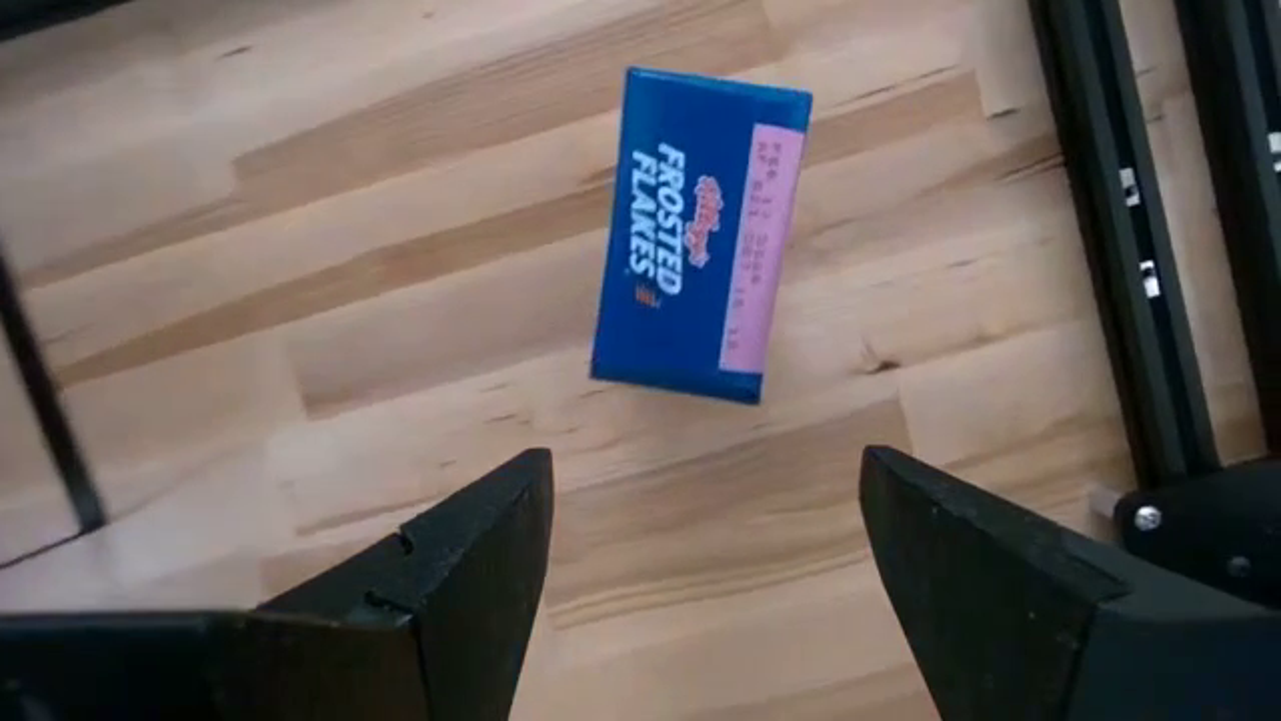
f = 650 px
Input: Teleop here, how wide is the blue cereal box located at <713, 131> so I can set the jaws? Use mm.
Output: 39mm
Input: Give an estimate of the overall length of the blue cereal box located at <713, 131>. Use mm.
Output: 69mm
